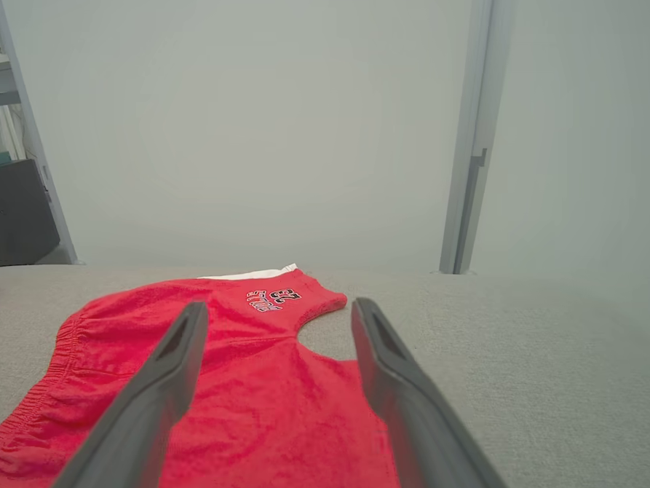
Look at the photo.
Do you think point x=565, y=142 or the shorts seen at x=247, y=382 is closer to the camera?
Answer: The shorts seen at x=247, y=382.
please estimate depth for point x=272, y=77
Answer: Approx. 29.0 inches.
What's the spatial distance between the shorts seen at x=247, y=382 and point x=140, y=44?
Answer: Approx. 29.8 inches.
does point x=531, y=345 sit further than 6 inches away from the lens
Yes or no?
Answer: Yes.
